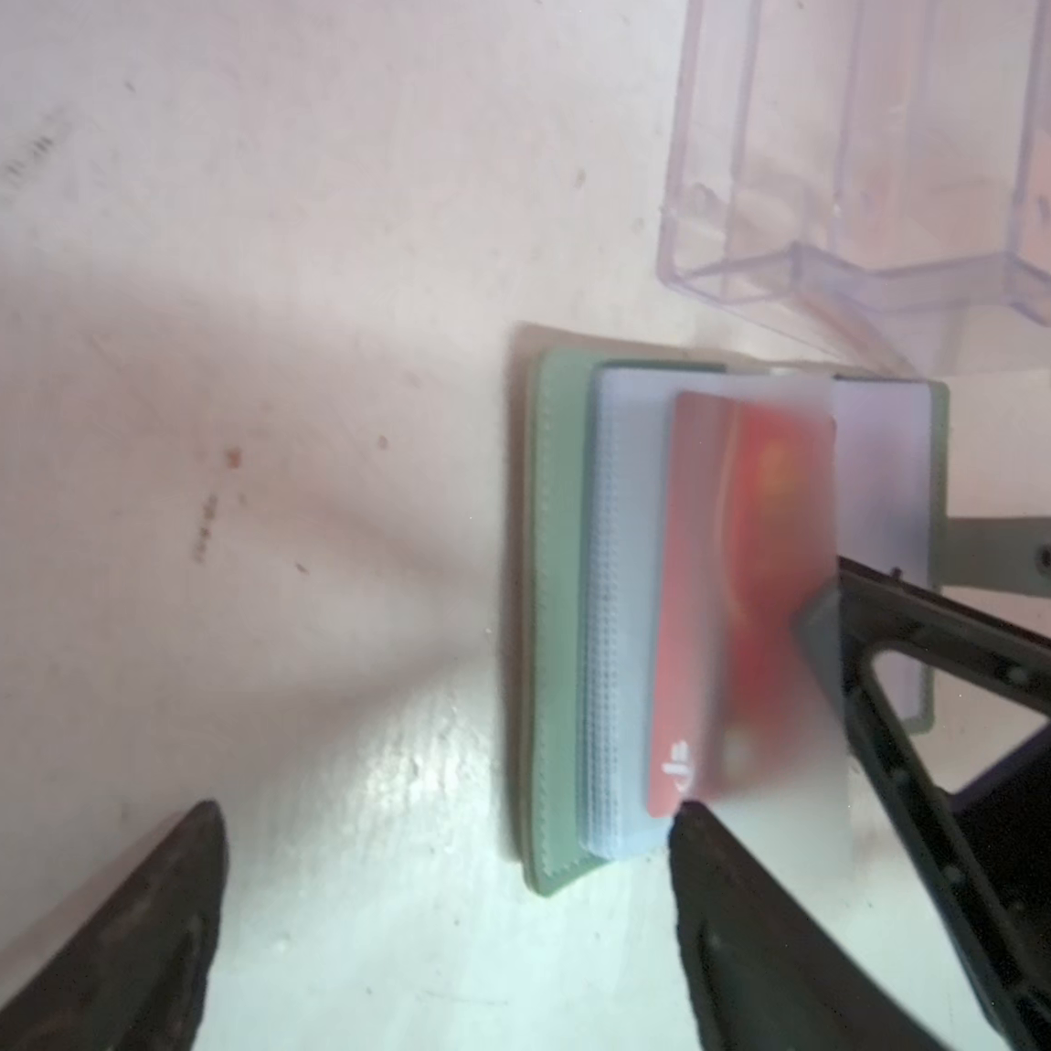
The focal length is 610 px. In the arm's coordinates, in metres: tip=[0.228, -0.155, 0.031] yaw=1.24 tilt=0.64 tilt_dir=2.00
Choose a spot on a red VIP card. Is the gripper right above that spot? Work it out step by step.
Red VIP card: pixel (750, 454)
Where the gripper would land: (381, 777)
Gap right in the picture: about 0.083 m
Gap up in the picture: about 0.057 m
Picture right, in the arm's axes = (cos(yaw), sin(yaw)) = (cos(1.24), sin(1.24)) = (0.325, 0.946)
Picture up, in the arm's axes = (-sin(yaw), cos(yaw)) = (-0.946, 0.325)
Move = gap right * picture right + gap up * picture up = 0.083 * (0.325, 0.946) + 0.057 * (-0.946, 0.325) = (-0.027, 0.097) m
Goal = tip + move = (0.228, -0.155) + (-0.027, 0.097) = (0.201, -0.058) m
Length of the move = sqrt((-0.027)^2 + 0.097^2) = 0.101 m
Lined up (within 0.02 m)? 0.101 >= 0.02, so no
